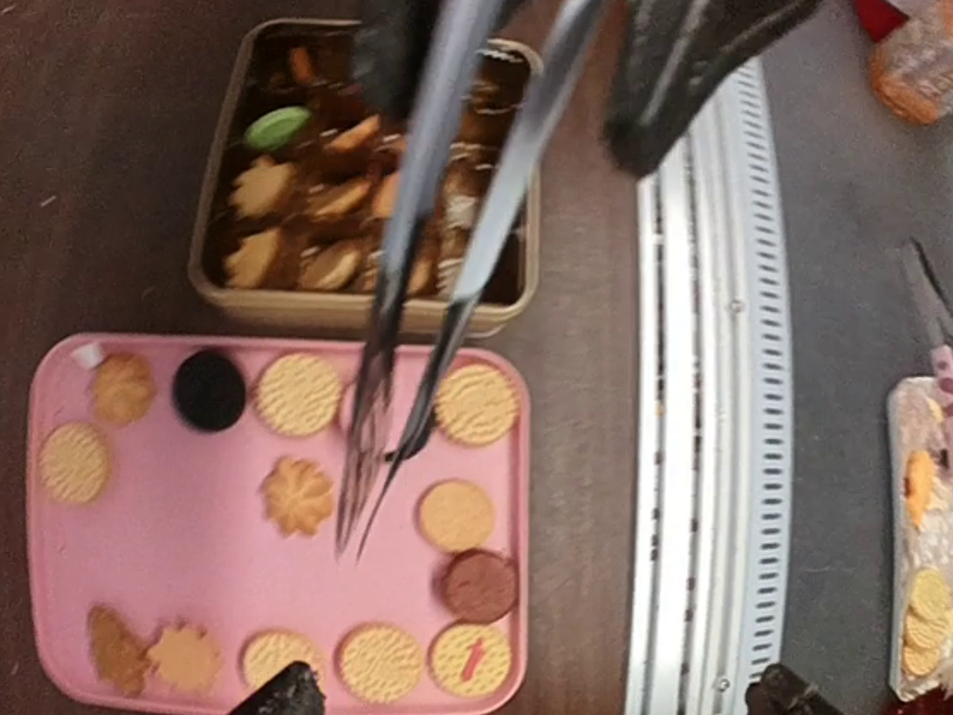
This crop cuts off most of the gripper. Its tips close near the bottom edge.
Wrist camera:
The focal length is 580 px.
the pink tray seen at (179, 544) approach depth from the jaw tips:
16.1 centimeters.
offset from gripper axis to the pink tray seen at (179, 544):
20.6 centimeters to the left, then 10.5 centimeters down.
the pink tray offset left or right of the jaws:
20.6 centimeters to the left.
